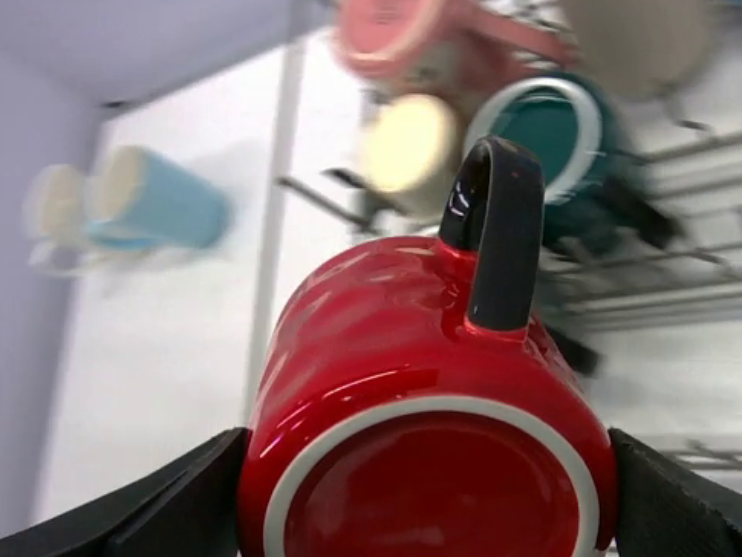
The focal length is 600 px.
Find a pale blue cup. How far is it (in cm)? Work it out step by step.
Position in the image: (146, 201)
Edges: (158, 155), (158, 245)
Size in pixels = 245 - 155 = 90 px
Actual size: about 9.3 cm
Depth = focal length * actual size / size in pixels = 600 * 9.3 / 90 = 62.0 cm
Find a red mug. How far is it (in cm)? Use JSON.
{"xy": [427, 507], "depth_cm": 11.6}
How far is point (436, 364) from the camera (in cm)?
10.4
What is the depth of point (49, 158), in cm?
80.9
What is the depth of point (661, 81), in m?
0.373
